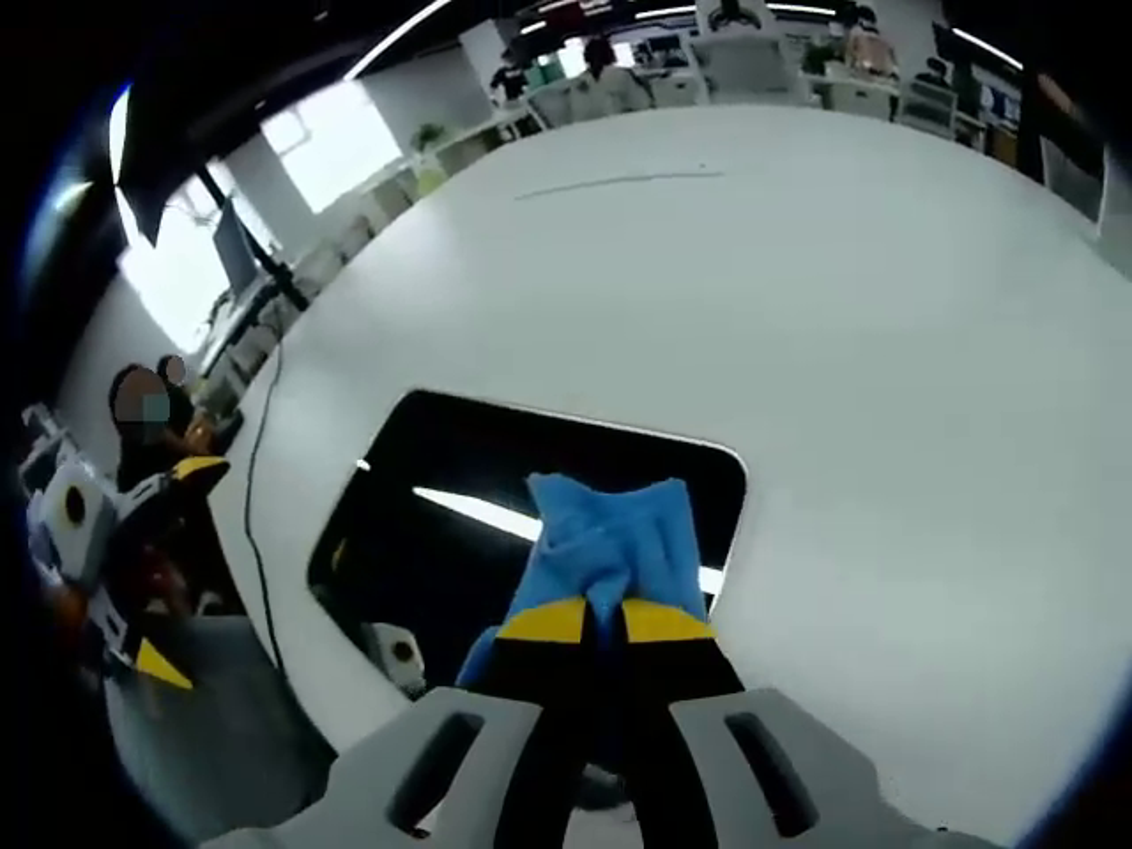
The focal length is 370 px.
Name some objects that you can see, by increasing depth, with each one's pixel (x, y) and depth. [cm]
- black glass panel: [400, 547]; 17.8 cm
- green potted plant: [428, 135]; 293.3 cm
- office chair: [321, 264]; 322.8 cm
- office chair: [393, 195]; 345.8 cm
- office chair: [361, 230]; 358.5 cm

